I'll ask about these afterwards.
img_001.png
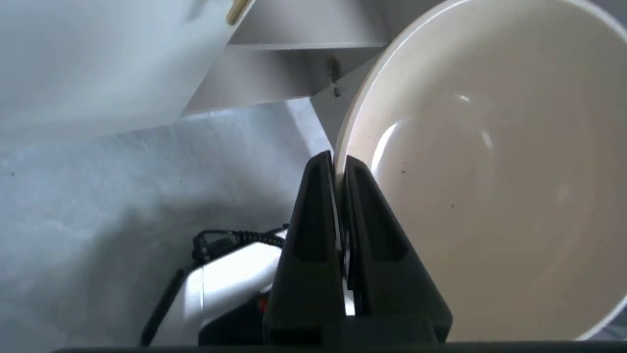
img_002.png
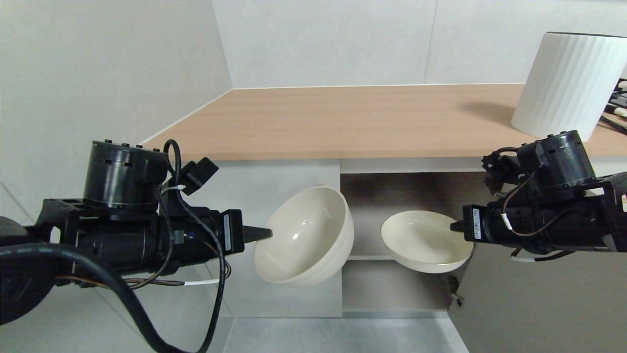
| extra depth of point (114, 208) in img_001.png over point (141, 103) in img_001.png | 18 cm. |
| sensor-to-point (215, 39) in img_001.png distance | 38 cm. |
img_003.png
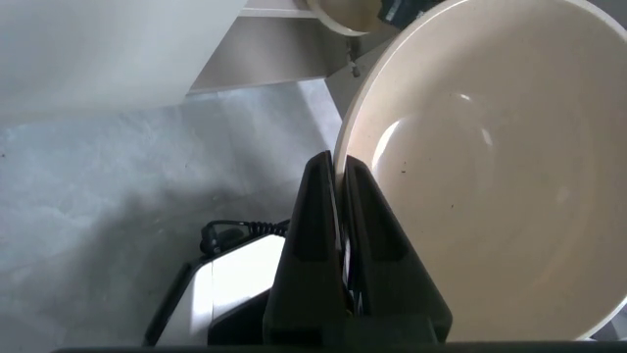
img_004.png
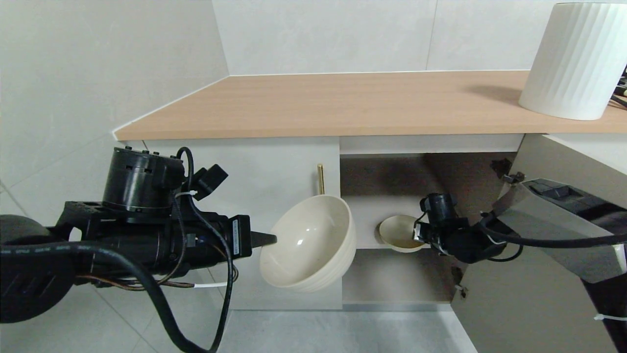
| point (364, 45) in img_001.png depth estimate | 60 cm. |
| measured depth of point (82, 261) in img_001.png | 63 cm. |
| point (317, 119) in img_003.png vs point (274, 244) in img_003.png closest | Point (274, 244) in img_003.png. |
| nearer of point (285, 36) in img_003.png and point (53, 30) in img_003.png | Point (53, 30) in img_003.png. |
